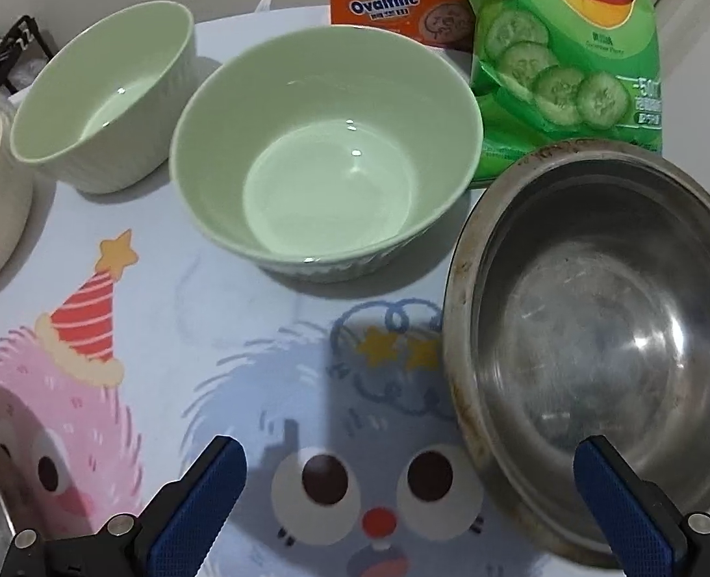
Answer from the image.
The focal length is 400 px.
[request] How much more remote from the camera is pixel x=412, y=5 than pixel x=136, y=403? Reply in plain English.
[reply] It's 29mm deeper.
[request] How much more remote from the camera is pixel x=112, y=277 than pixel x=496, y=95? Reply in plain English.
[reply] It's 26mm deeper.
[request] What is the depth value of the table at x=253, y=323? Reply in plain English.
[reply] The camera is 178mm from the table at x=253, y=323.
